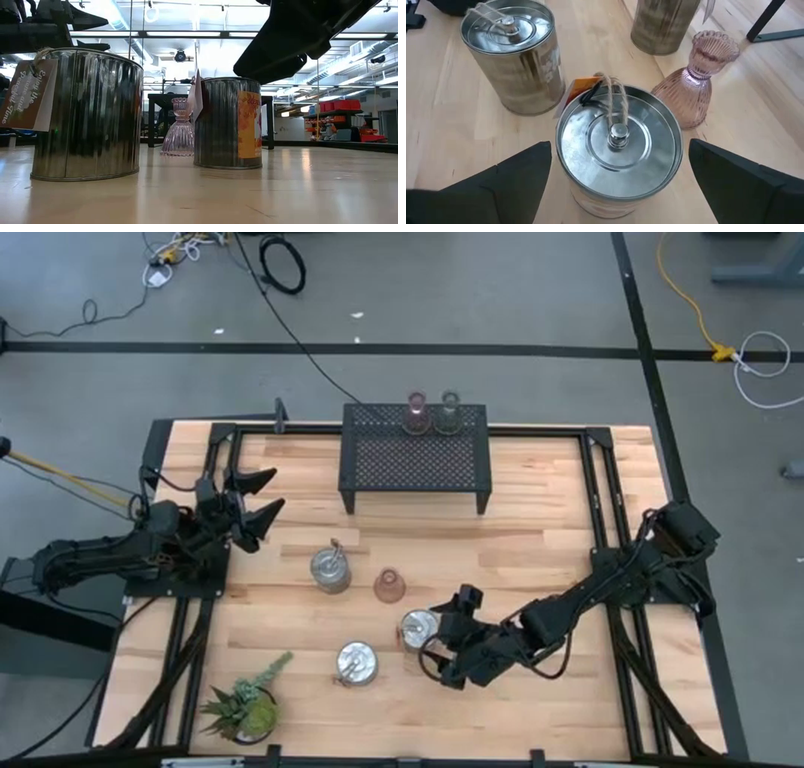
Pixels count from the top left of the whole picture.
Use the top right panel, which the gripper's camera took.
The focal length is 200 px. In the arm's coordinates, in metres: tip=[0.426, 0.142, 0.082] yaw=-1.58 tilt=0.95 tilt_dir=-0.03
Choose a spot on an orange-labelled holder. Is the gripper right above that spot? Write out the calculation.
Orange-labelled holder: at (617, 156)
Where the gripper would land: (620, 154)
Error right in the picture ≈ -0.002 m
Error up in the picture ≈ -0.002 m
Picture right, in the arm's axes = (cos(yaw), sin(yaw)) = (cos(-1.58), sin(-1.58)) = (-0.009, -1.000)
Picture up, in the arm's axes = (-sin(yaw), cos(yaw)) = (1.000, -0.009)
Move = error right · picture right + error up · picture up = -0.002 · (-0.009, -1.000) + (-0.002) · (1.000, -0.009) = (-0.002, 0.002) m
New position = tip + move = (0.426, 0.142) + (-0.002, 0.002) = (0.424, 0.144) m
Distance to move = √((-0.002)² + 0.002²) = 0.003 m
Lined up (within 0.02 m)? 0.003 < 0.02, so yes
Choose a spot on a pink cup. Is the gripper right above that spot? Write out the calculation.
Pink cup: at (698, 81)
Where the gripper would land: (620, 154)
Error right in the picture ≈ 0.083 m
Error up in the picture ≈ 0.090 m
Picture right, in the arm's axes = (cos(yaw), sin(yaw)) = (cos(-1.58), sin(-1.58)) = (-0.009, -1.000)
Picture up, in the arm's axes = (-sin(yaw), cos(yaw)) = (1.000, -0.009)
Move = error right · picture right + error up · picture up = 0.083 · (-0.009, -1.000) + 0.090 · (1.000, -0.009) = (0.089, -0.084) m
New position = tip + move = (0.426, 0.142) + (0.089, -0.084) = (0.515, 0.058) m
Distance to move = √(0.089² + (-0.084)²) = 0.122 m
Lined up (within 0.02 m)? 0.122 ≥ 0.02, so no
